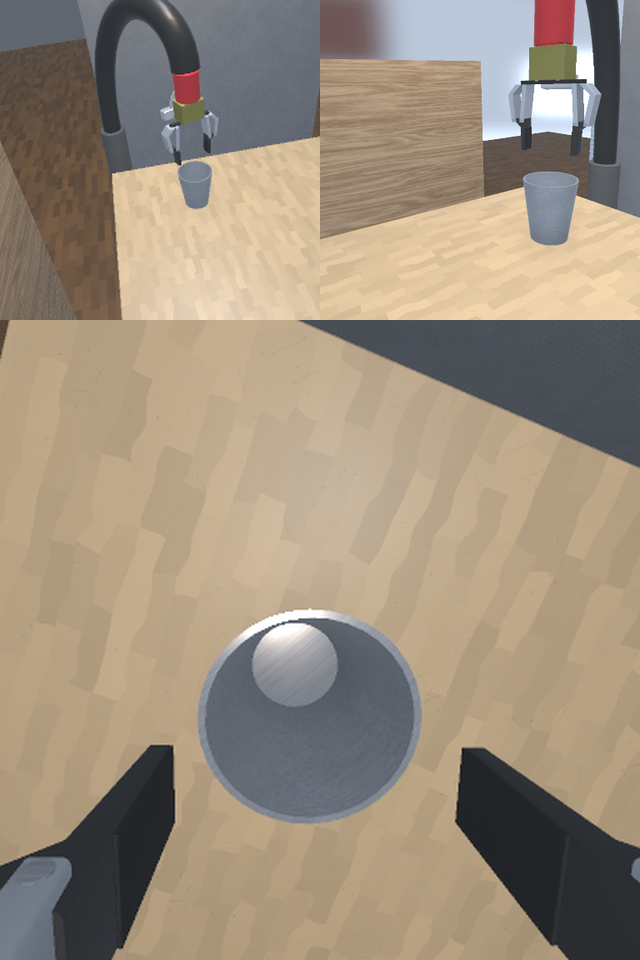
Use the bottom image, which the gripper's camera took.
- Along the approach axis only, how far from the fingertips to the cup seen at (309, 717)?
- 5.0 inches
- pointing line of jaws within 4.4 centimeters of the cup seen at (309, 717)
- yep
